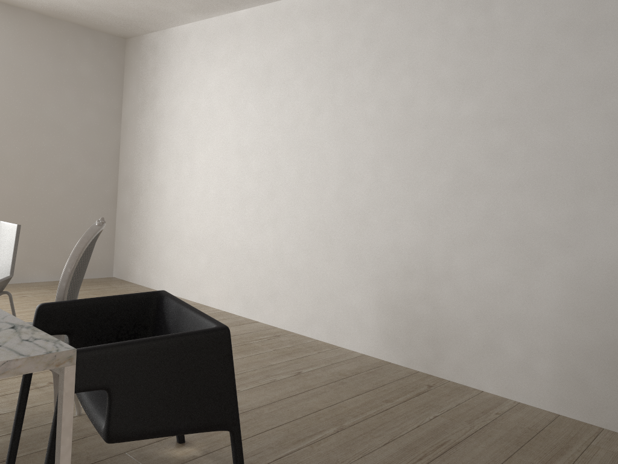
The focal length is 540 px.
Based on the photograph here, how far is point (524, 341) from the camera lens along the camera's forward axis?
9.01ft

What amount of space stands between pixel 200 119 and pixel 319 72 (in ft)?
4.35

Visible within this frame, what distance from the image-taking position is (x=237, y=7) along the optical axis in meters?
4.12

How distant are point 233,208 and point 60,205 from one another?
6.15 feet

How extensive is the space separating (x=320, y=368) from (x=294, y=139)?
64.2 inches

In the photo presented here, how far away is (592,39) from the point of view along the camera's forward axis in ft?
8.35

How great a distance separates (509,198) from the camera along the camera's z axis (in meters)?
2.80

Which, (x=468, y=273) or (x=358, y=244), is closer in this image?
(x=468, y=273)

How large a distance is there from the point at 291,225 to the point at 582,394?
6.83 feet

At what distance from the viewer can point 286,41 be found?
3.86 m

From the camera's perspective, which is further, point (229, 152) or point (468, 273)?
point (229, 152)

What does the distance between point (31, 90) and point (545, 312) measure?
175 inches

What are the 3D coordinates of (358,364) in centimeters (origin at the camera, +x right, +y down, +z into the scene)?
(30, 79, 318)

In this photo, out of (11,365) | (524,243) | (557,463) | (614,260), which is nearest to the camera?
(11,365)

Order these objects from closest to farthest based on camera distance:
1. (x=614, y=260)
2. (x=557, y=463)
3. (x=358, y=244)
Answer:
(x=557, y=463) → (x=614, y=260) → (x=358, y=244)

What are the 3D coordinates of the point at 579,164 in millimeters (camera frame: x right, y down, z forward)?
(1302, -324, 2580)

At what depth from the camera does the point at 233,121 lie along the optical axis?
13.9 feet

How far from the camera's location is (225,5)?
4091 mm

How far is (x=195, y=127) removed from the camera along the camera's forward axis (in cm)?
456

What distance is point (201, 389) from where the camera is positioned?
4.82 ft

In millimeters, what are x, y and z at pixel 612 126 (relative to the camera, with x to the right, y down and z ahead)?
(1409, -489, 2487)

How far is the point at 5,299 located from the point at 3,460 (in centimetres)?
263

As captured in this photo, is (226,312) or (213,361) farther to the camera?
(226,312)
